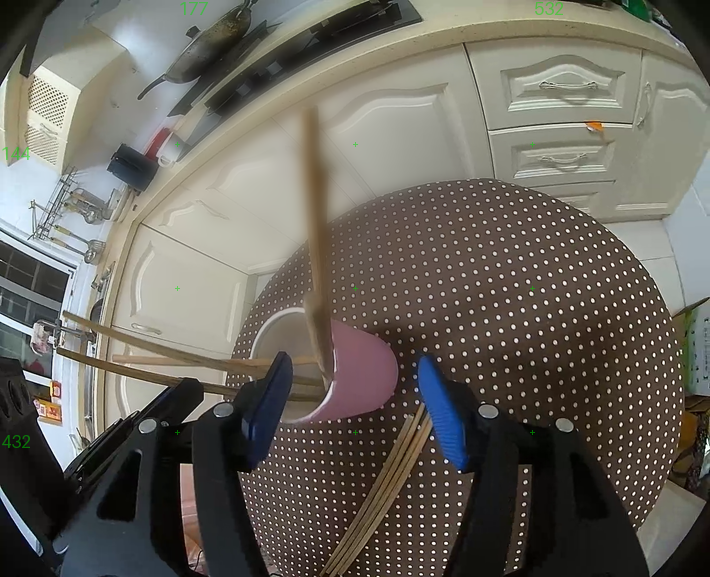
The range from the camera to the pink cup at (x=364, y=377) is 18.5 cm.
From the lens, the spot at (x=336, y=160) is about 59.3 cm away.
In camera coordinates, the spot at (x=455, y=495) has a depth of 17.7 cm.
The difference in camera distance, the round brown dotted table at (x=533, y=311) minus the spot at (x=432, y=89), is -18.5 cm.
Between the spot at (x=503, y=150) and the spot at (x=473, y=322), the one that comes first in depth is the spot at (x=473, y=322).
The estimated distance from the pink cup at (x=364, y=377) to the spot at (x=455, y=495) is 14.5 cm.
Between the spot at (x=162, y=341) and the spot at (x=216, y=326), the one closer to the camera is the spot at (x=162, y=341).
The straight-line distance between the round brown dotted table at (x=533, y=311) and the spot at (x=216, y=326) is 125.5 cm.
